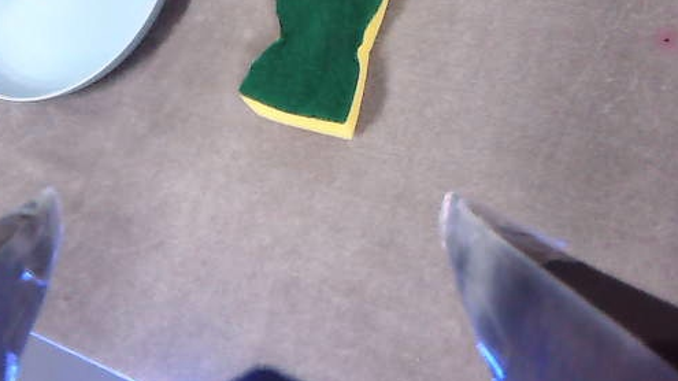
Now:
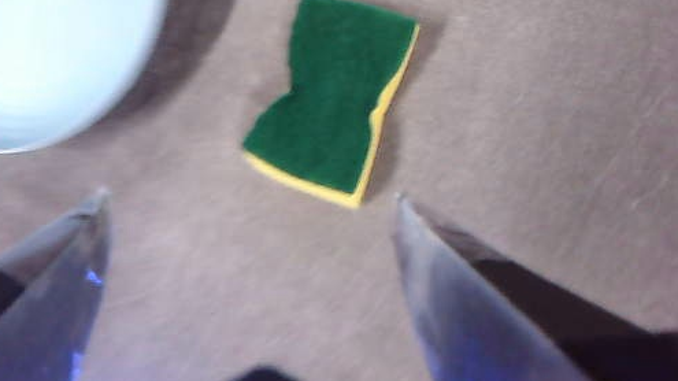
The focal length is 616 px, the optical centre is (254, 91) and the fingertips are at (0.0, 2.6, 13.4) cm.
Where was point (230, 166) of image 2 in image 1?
[231, 114]
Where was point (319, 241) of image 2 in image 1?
[319, 173]
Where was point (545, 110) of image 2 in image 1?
[520, 32]
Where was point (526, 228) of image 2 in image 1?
[509, 139]
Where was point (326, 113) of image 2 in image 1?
[315, 52]
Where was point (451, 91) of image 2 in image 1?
[431, 24]
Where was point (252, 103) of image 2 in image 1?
[247, 55]
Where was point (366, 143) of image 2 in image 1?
[354, 76]
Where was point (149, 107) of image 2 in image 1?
[151, 69]
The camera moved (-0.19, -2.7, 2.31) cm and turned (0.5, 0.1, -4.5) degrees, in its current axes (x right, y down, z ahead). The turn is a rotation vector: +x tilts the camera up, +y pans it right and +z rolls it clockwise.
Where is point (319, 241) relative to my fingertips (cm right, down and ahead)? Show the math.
Match in image 1: (319, 173)
Lens distortion: small
Corrected for the turn = (319, 173) rotated by (-0.5, -0.1, 4.5) degrees = (311, 183)
Parallax in y = 183 - 241 = -58 px
Pixels from centre = 183 - 91 = 92 px
Depth = (focal length * move down - pixels from centre * move ahead) / parallax = (616 * (-2.7) - 92 * 2.31) / (-58) = (-1663.2 - 212.52) / (-58) = -1875.72 / (-58) = 32.3 cm
Right of the camera = (x - centre x) * depth / focal length = (319 - 254) * 32.3 / 616 = 3.4 cm
Down from the camera = (y - centre y) * depth / focal length = (241 - 91) * 32.3 / 616 = 7.9 cm
Offset = (right, down, depth) - fingertips = (3.4, 7.9, 32.3) - (0.0, 2.6, 13.4) = (3.4, 5.3, 18.9) cm
Is that point where the fingertips would close? no
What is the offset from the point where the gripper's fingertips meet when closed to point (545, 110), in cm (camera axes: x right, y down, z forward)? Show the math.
Match in image 1: (520, 32)
Lens distortion: small
Corrected for the turn = (520, 32) rotated by (-0.5, -0.1, 4.5) degrees = (522, 58)
Parallax in y = 58 - 110 = -52 px
Pixels from centre = 58 - 91 = -33 px
Depth = (focal length * move down - pixels from centre * move ahead) / parallax = (616 * (-2.7) - (-33) * 2.31) / (-52) = (-1663.2 - (-76.23)) / (-52) = -1586.97 / (-52) = 30.5 cm
Right of the camera = (x - centre x) * depth / focal length = (545 - 254) * 30.5 / 616 = 14.4 cm
Down from the camera = (y - centre y) * depth / focal length = (110 - 91) * 30.5 / 616 = 0.9 cm
Offset = (right, down, depth) - fingertips = (14.4, 0.9, 30.5) - (0.0, 2.6, 13.4) = (14.4, -1.7, 17.1) cm
Is that point where the fingertips would close? no
